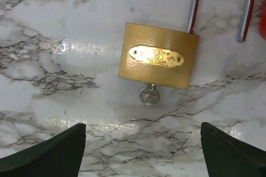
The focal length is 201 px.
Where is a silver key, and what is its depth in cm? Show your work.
Pixel: (150, 95)
Edge pixels: (139, 94), (159, 94)
Apparent size = 159 - 139 = 20 px
Physical size: about 2.0 cm
Depth = focal length * physical size / apparent size = 201 * 2.0 / 20 = 20.1 cm
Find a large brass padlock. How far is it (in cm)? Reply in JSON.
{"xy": [159, 55], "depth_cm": 17.9}
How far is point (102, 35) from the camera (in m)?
0.194
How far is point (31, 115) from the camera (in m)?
0.218
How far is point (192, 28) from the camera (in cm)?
18.6
